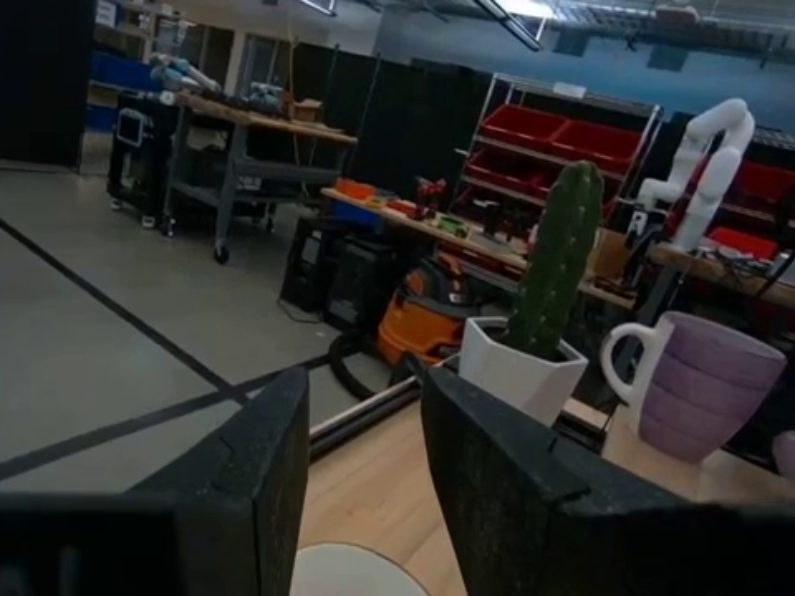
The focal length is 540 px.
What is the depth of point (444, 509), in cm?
9.3
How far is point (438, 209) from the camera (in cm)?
345.0
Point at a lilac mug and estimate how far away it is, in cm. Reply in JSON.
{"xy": [709, 370], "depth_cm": 40.5}
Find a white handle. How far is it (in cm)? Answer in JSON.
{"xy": [636, 330], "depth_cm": 44.7}
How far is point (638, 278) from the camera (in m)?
2.535
